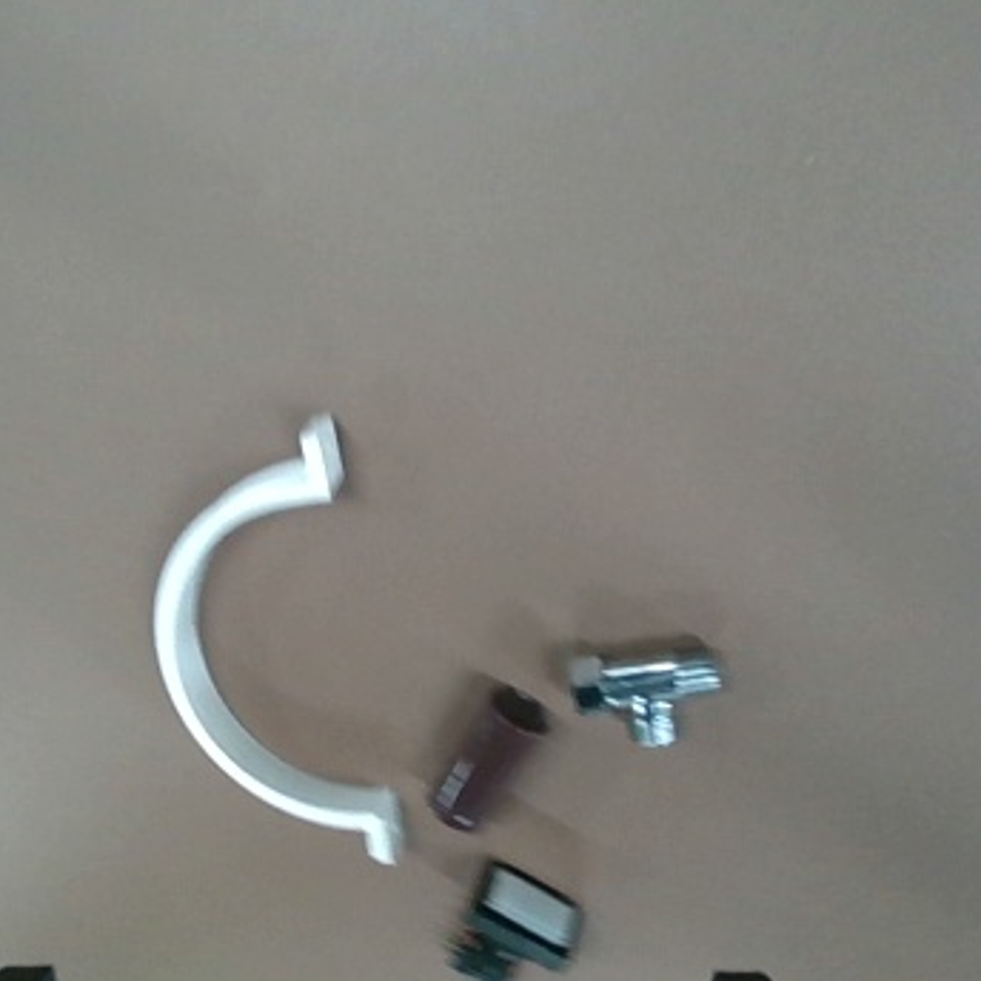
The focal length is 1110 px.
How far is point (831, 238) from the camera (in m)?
0.388
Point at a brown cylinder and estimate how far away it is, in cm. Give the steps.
Position in the image: (506, 731)
Edge pixels: (444, 819), (529, 697)
Size in pixels = √((529 - 444)² + (819 - 697)²) = 149 px
Physical size ≈ 6.5 cm
Distance from the camera = focal length · physical size / size in pixels = 1110 · 6.5 / 149 = 48.4 cm
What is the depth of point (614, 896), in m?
0.512
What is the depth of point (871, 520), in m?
0.423
